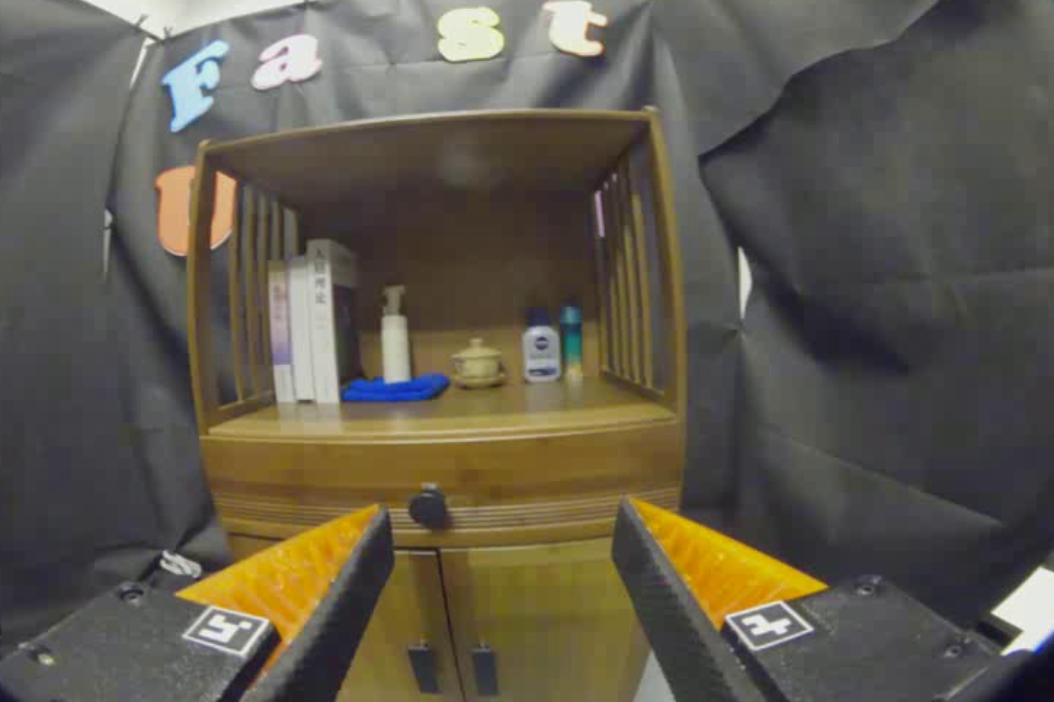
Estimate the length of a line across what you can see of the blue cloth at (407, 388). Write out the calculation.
True size ≈ 16.3 cm
Endpoints: (341, 394), (449, 385)
Apparent size = sqrt((449 - 341)^2 + (394 - 385)^2) = 108 px
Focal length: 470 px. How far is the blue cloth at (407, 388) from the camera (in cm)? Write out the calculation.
Depth = focal length * true size / apparent size = 470 * 16.3 / 108 = 70.9 cm
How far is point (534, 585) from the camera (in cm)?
45.5
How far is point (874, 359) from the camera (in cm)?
60.5
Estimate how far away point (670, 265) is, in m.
0.463
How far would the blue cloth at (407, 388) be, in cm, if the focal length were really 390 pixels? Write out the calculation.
Depth = focal length * true size / apparent size = 390 * 16.3 / 108 = 58.9 cm
